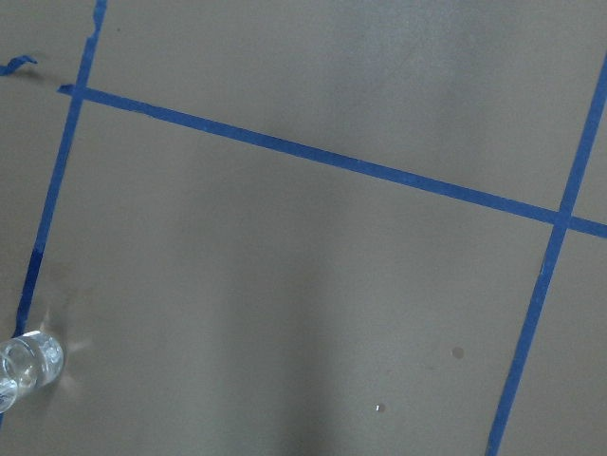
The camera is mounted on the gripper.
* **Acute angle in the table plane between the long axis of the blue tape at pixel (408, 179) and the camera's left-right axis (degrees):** 15
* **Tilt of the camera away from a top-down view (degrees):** 5
